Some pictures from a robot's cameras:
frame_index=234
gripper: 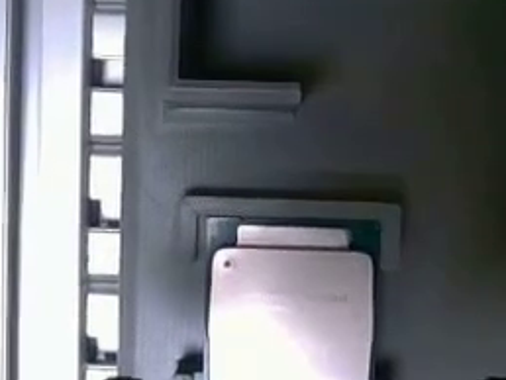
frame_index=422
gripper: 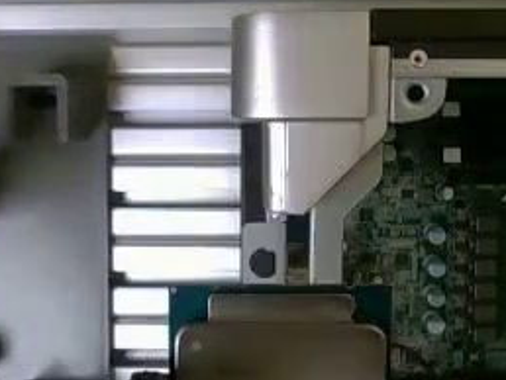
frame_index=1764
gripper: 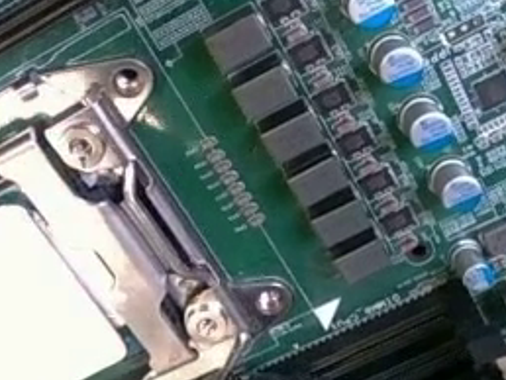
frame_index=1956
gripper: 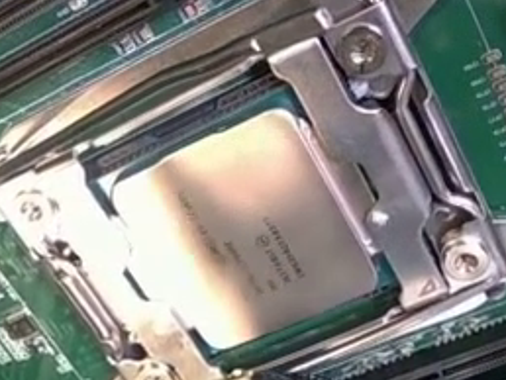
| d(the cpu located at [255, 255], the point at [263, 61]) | 4 centimeters |
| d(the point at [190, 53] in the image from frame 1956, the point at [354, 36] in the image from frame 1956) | 3 centimeters |
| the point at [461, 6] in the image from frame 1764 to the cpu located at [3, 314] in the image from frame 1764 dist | 11 centimeters |
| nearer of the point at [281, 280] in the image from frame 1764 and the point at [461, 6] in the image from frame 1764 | the point at [461, 6] in the image from frame 1764 |
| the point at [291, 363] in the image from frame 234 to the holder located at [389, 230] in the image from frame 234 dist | 4 centimeters |
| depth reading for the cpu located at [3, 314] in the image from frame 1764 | 15 centimeters |
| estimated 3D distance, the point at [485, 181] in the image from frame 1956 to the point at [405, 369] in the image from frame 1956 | 5 centimeters |
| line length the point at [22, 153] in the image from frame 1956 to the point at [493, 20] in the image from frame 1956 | 9 centimeters |
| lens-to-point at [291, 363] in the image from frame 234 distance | 20 centimeters |
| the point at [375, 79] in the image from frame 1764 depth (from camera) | 15 centimeters |
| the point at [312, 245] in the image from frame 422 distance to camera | 23 centimeters |
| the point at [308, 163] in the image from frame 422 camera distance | 21 centimeters |
